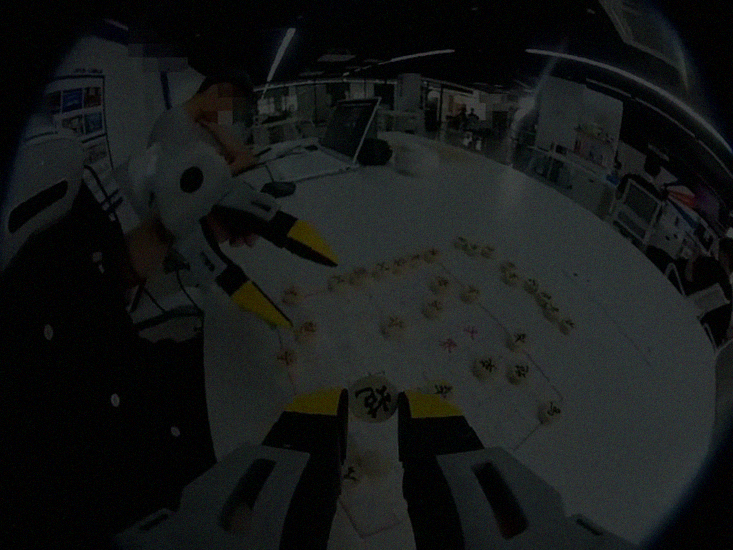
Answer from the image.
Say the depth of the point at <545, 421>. Roughly 163 mm from the viewpoint.
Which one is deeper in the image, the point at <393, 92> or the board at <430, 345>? It's the point at <393, 92>.
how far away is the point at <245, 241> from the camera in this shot I'd estimate 210 mm.
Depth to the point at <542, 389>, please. 197 mm from the camera.
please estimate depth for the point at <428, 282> Estimated at 327 mm.
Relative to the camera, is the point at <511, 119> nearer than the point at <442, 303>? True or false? false
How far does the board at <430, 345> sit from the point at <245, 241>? They're about 218 mm apart.
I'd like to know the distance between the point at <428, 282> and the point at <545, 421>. Somewhere around 234 mm.
